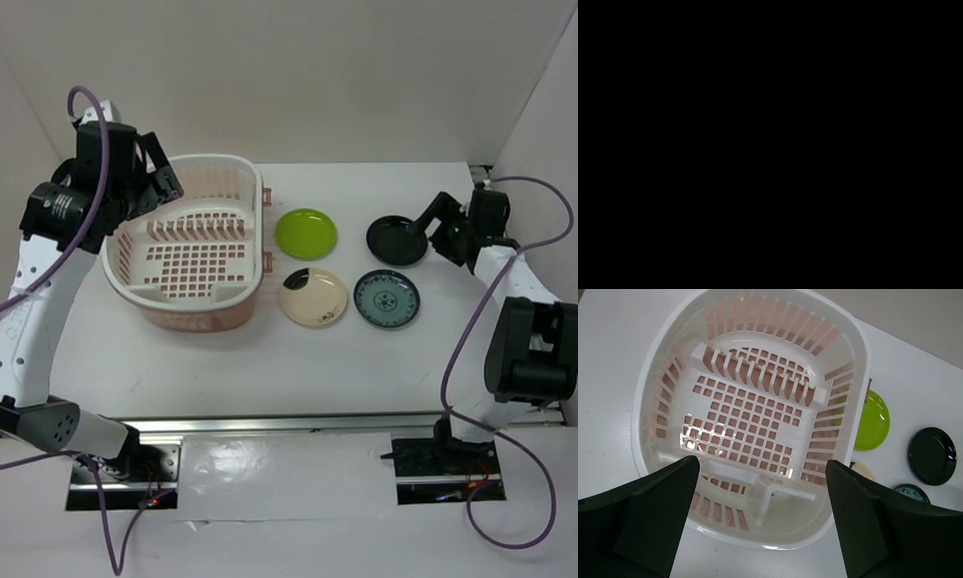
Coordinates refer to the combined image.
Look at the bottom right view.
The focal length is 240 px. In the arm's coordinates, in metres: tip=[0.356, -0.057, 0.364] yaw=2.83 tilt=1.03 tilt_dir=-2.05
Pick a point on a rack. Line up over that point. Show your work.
Rack: pixel (759, 538)
Spot straight below the gripper: (722, 463)
Gap right in the image: about 0.046 m
Gap up in the image: about -0.106 m
Image right, in the arm's axes = (cos(yaw), sin(yaw)) = (cos(2.83), sin(2.83)) = (-0.952, 0.307)
Image up, in the arm's axes = (-sin(yaw), cos(yaw)) = (-0.307, -0.952)
Move = gap right * image right + gap up * image up = 0.046 * (-0.952, 0.307) + (-0.106) * (-0.307, -0.952) = (-0.011, 0.115) m
Goal = tip + move = (0.356, -0.057) + (-0.011, 0.115) = (0.345, 0.058) m
Length of the move = sqrt((-0.011)^2 + 0.115^2) = 0.116 m
Lined up before the move (within 0.02 m)? 0.116 >= 0.02, so no
